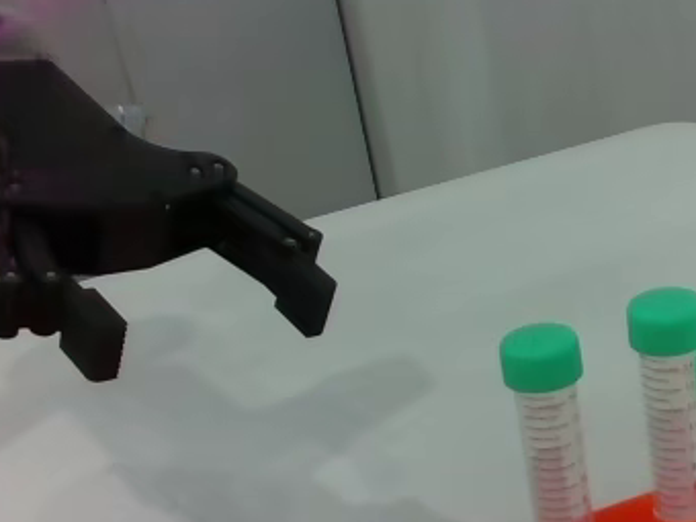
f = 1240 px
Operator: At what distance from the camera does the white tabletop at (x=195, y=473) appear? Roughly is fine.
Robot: 527mm.
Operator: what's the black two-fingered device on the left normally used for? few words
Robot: grasping and moving objects
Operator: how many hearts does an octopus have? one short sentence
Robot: An octopus has three hearts.
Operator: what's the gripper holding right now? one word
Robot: Nothing
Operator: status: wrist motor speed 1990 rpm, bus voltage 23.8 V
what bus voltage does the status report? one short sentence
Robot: The bus voltage is 23.8 V.
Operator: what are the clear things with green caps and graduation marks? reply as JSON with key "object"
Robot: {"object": "centrifuge tubes"}
